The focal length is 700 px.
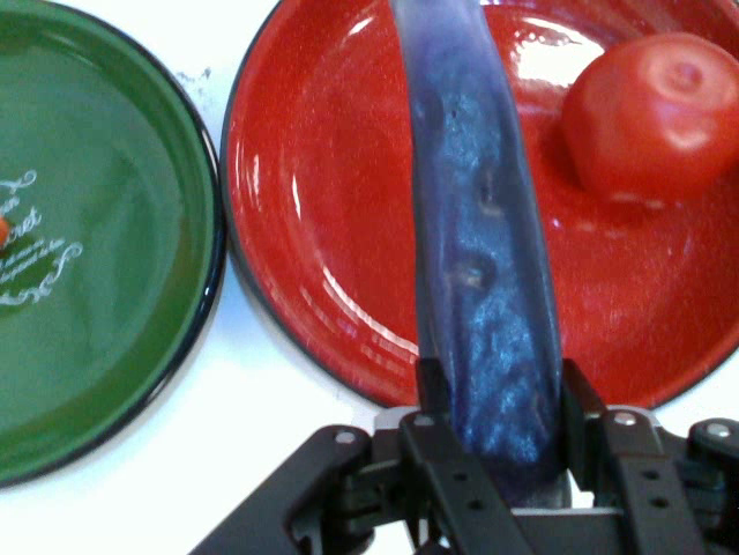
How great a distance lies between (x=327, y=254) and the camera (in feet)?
1.069

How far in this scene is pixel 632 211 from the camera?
1.077ft

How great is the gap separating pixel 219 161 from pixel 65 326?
106mm

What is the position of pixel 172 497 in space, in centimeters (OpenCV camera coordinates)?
(-8.7, 9.7, 30.9)

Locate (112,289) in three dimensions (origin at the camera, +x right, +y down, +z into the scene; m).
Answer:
(-0.120, 0.006, 0.327)

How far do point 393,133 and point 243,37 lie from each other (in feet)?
0.305

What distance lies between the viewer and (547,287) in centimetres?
16.9

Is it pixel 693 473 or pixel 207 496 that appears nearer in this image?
pixel 693 473

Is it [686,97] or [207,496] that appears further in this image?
[207,496]

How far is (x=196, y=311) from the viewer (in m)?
0.298

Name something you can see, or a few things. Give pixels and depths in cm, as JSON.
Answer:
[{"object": "green plate", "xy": [104, 265], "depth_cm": 33.0}, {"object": "red tomato", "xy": [661, 112], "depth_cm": 27.8}, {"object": "long purple eggplant", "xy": [480, 244], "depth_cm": 16.9}, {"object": "red plate", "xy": [312, 220], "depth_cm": 32.9}]

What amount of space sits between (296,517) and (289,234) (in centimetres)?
22.0

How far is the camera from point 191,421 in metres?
0.316

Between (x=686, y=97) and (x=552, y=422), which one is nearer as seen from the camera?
(x=552, y=422)

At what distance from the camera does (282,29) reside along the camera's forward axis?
1.037ft

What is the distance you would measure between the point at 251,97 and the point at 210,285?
86 millimetres

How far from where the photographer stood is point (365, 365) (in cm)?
29.5

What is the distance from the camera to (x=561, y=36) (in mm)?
347
